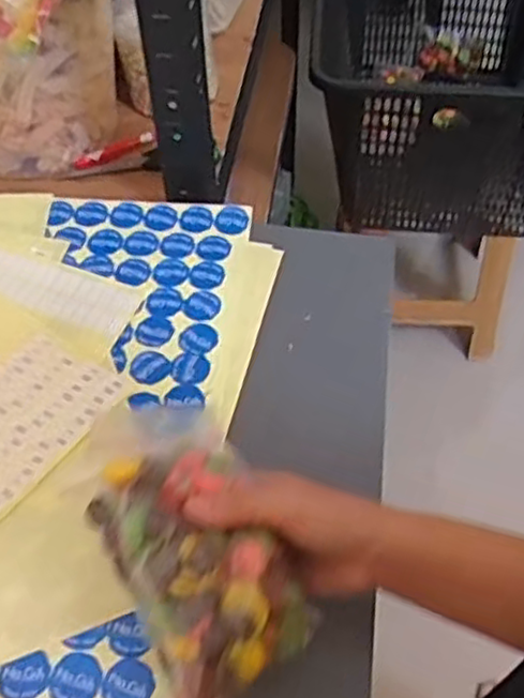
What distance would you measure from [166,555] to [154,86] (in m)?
0.388

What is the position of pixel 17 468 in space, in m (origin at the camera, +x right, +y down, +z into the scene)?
(-0.161, 0.079, 0.486)

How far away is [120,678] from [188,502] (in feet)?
0.464

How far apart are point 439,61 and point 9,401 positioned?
49.70 inches

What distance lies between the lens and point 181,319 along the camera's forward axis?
0.558m

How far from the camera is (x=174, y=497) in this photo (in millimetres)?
337

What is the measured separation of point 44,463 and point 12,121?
1.129 ft

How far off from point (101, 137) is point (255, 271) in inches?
10.66

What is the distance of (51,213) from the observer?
0.632 m

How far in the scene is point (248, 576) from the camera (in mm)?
336

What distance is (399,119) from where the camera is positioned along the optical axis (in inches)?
38.24

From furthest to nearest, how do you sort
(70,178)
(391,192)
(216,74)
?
(391,192), (216,74), (70,178)

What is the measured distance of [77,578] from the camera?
440 millimetres

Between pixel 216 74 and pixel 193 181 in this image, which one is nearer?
pixel 193 181

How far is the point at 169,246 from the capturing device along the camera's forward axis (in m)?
0.605

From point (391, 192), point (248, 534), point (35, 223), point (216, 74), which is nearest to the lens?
point (248, 534)

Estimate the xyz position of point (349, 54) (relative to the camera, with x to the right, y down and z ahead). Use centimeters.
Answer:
(18.3, -61.0, 150.0)

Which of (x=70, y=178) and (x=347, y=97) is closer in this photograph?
(x=70, y=178)

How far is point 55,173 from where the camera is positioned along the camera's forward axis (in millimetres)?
735

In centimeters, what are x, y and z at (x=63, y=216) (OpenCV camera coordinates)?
(-16.9, -11.3, 62.9)

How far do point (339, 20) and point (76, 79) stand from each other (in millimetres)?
932

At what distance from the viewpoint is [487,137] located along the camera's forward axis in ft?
3.548
